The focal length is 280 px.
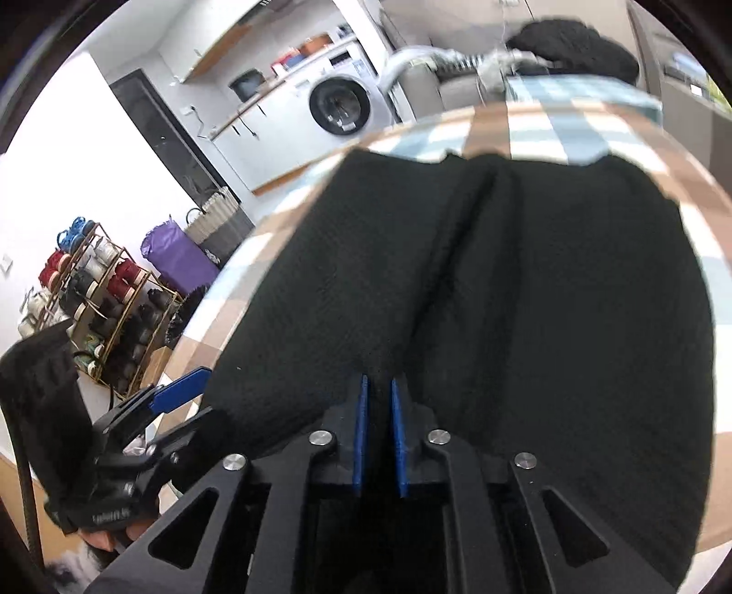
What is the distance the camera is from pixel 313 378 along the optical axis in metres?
0.148

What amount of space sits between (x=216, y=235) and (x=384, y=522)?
1.603m

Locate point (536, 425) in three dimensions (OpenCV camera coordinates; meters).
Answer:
(0.067, 0.046, 0.097)

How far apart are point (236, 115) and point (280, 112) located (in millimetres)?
543

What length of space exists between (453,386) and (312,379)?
7.4 centimetres

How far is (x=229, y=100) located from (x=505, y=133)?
3.354 metres

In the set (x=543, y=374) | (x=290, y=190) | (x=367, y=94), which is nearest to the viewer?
(x=543, y=374)

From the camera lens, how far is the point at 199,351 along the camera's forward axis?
0.274 metres

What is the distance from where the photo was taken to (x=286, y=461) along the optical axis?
0.065 metres

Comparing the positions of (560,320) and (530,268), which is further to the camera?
(530,268)

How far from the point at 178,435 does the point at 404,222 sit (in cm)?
19.8

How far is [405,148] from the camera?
0.380 meters

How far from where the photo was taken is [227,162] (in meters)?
2.379

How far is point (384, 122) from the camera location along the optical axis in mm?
1565

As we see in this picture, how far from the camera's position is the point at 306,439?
0.244 ft

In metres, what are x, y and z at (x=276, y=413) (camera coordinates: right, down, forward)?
(-0.054, 0.054, 0.142)

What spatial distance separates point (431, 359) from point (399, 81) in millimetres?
1664

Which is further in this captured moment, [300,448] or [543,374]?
[543,374]

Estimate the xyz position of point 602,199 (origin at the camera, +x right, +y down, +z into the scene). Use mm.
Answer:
(163, -83, 140)

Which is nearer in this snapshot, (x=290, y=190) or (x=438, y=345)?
(x=438, y=345)

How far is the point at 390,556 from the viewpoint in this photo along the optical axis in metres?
0.086

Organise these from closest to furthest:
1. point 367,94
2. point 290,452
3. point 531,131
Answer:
point 290,452 → point 531,131 → point 367,94

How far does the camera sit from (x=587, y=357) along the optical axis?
0.101 m
